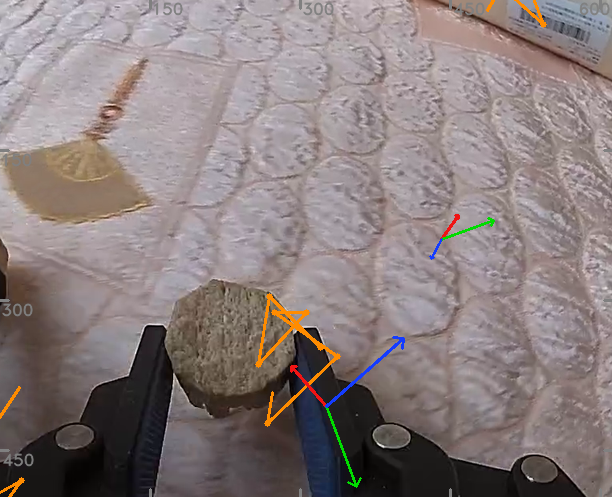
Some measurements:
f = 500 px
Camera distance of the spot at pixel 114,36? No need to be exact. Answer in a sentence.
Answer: It's 245 millimeters away.
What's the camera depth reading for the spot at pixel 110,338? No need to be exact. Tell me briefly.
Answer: About 146 millimeters.
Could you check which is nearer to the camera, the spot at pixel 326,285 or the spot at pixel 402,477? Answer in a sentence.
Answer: The spot at pixel 402,477 is in front.
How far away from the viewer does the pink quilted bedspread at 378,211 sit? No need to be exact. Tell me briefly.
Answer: Looks like 181 millimeters.
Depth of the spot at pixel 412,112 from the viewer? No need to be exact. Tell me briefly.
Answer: Looks like 216 millimeters.
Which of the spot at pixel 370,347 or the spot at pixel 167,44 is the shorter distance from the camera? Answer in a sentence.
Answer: The spot at pixel 370,347 is closest.
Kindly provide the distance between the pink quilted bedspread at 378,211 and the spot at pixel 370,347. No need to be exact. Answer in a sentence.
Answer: That's roughly 54 millimeters.
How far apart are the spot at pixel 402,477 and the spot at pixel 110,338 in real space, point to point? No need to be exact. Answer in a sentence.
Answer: That's roughly 107 millimeters.
